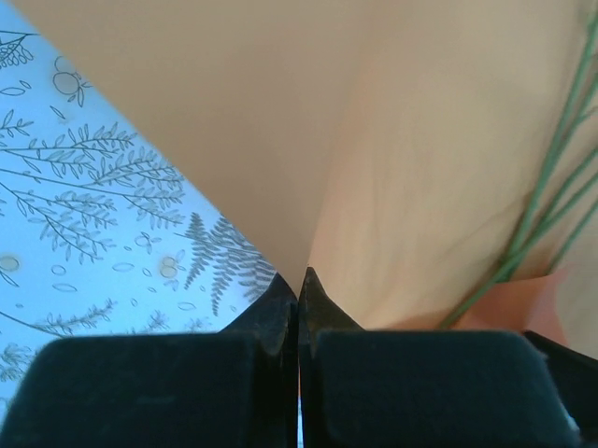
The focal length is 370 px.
In this photo, of the spot at pixel (x=151, y=61) and the spot at pixel (x=465, y=278), the one closer to the camera is the spot at pixel (x=151, y=61).
Relative to the camera, the spot at pixel (x=263, y=43) sits at a depth of 7.3 inches.
The depth of the spot at pixel (x=188, y=421) is 1.1 inches.
Given the spot at pixel (x=242, y=304) and the spot at pixel (x=74, y=371), the farther one from the lens is the spot at pixel (x=242, y=304).
From the lens, the spot at pixel (x=505, y=207) is about 10.9 inches away.
The straight-line distance between the spot at pixel (x=242, y=304) and the spot at pixel (x=465, y=278) is 7.1 inches.
